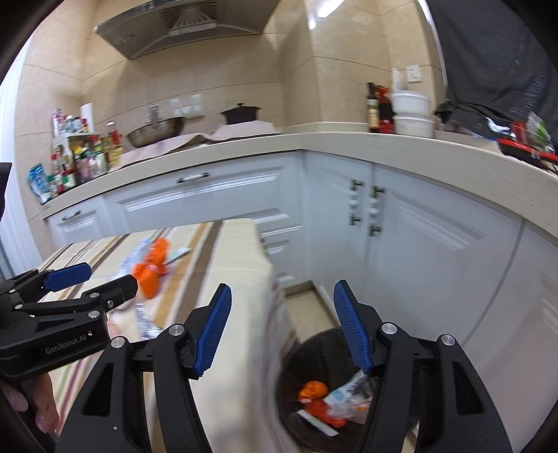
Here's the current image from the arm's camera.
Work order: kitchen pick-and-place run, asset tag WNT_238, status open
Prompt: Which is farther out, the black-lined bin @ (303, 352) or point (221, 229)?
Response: point (221, 229)

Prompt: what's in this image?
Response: A wide-angle kitchen view with a gripper's dark jaws with blue tips in front, a table with a few small items on it, a black bin holding some items, and pale cabinets under a curved counter.

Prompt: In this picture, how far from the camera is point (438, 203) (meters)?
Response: 0.279 metres

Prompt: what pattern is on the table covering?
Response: It has stripes in brown and dark tones on a pale background.

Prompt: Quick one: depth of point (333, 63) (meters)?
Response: 0.692 metres

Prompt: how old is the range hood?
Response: Can't tell its age from the photo.

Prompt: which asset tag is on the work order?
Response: WNT_238

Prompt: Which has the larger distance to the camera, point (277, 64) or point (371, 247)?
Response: point (277, 64)

